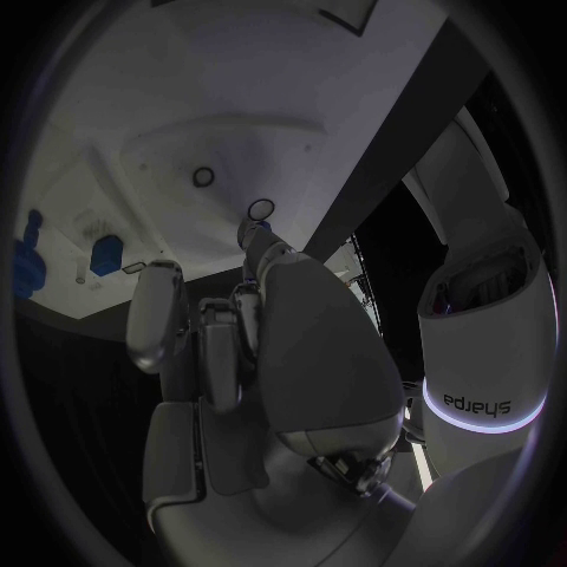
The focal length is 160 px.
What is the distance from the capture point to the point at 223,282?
0.236 metres

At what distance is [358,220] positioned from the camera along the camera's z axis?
0.689 feet

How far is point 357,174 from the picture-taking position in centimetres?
12.2

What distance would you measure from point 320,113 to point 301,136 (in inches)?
0.63

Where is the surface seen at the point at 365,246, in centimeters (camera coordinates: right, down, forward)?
(54.7, -18.1, 89.9)

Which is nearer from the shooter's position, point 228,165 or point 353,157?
point 228,165

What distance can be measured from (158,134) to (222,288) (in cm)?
22.1

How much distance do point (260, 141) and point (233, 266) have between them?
14.3 centimetres

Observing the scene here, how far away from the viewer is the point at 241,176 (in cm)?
8.5

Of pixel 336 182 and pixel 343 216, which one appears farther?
pixel 343 216

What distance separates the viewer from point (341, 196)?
149 mm

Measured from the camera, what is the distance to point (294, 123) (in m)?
0.067

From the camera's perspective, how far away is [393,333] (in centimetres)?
80.2

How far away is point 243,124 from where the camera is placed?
0.194 ft

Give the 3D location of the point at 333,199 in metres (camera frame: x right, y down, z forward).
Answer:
(0.054, -0.066, 0.143)

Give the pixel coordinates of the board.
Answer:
(236, 93)

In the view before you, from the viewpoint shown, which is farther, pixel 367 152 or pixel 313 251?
pixel 313 251
